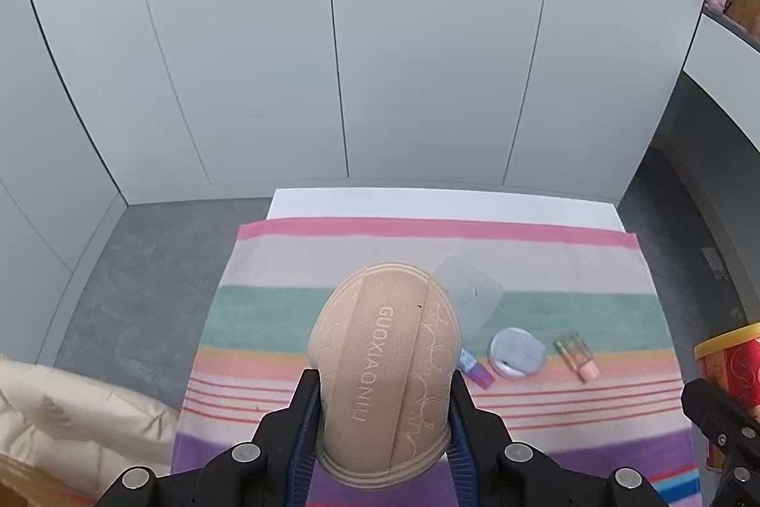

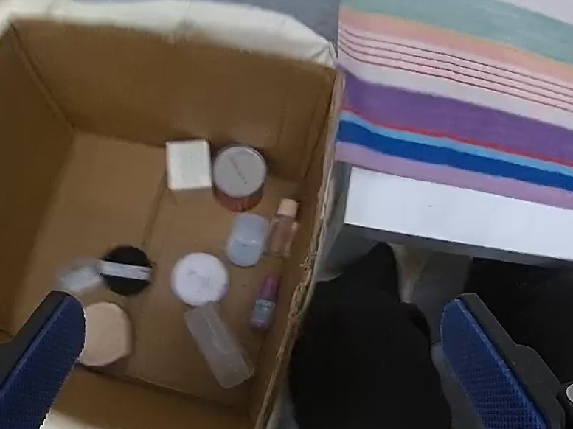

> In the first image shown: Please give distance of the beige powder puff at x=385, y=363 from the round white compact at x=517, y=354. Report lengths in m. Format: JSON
{"answer_m": 0.296}
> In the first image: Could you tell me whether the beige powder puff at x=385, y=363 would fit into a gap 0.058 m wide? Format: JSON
{"answer": true}
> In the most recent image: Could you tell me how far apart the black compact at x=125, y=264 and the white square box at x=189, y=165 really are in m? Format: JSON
{"answer_m": 0.124}
